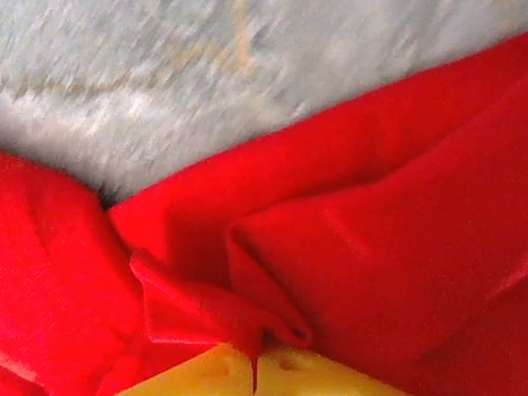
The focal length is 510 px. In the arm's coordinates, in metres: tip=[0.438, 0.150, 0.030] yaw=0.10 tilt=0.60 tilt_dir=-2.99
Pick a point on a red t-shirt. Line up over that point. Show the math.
Red t-shirt: pixel (456, 227)
Going straight down, the gripper lands at: (287, 330)
Offset right in the image ≈ 0.028 m
Offset up in the image ≈ 0.034 m
Image right, in the arm's axes = (cos(yaw), sin(yaw)) = (cos(0.10), sin(0.10)) = (0.995, 0.100)
Image up, in the arm's axes = (-sin(yaw), cos(yaw)) = (-0.100, 0.995)
Move = offset right × image right + offset up × image up = 0.028 × (0.995, 0.100) + 0.034 × (-0.100, 0.995) = (0.024, 0.037) m
New position = tip + move = (0.438, 0.150) + (0.024, 0.037) = (0.462, 0.187) m
Length of the move = √(0.024² + 0.037²) = 0.044 m
Already lined up (within 0.02 m)? 0.044 ≥ 0.02, so no
